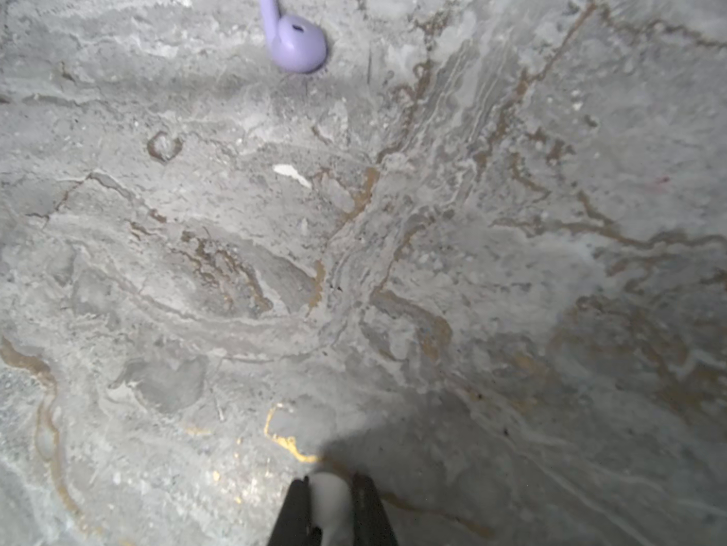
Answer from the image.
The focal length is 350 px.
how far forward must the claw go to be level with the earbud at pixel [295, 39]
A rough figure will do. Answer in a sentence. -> To be level with the earbud at pixel [295, 39], the gripper must still advance 66 millimetres.
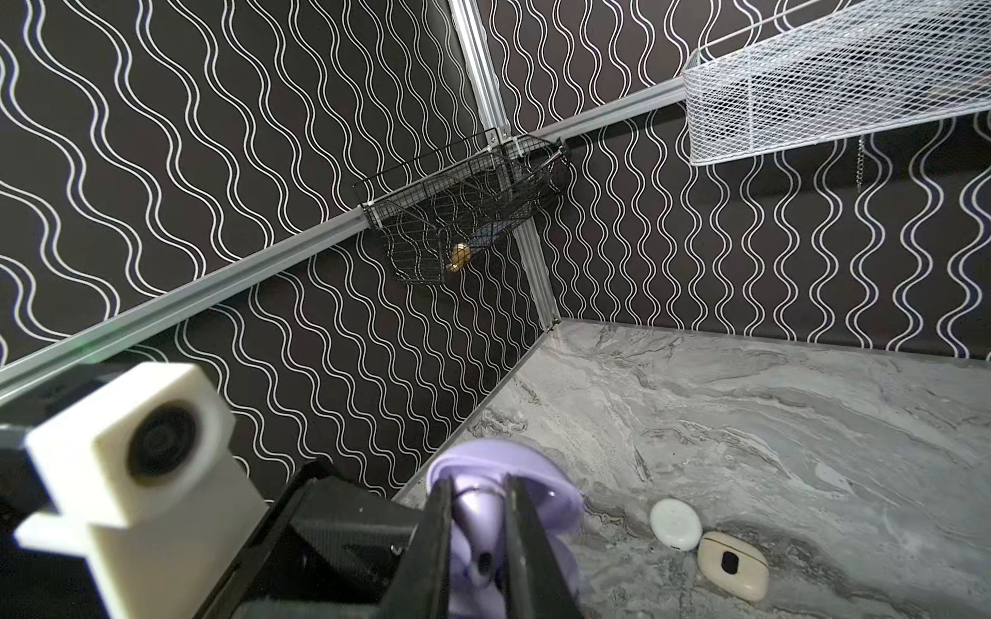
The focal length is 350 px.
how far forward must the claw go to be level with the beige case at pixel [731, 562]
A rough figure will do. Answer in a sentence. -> To be level with the beige case at pixel [731, 562], the gripper must still advance 121 millimetres.
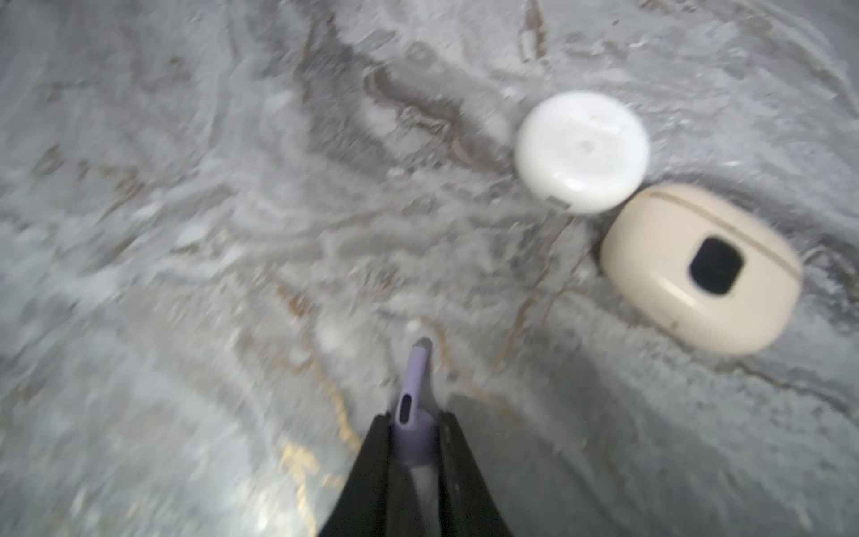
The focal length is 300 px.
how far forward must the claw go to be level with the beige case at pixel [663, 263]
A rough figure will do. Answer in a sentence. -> To be level with the beige case at pixel [663, 263], the gripper must still advance 20 millimetres.
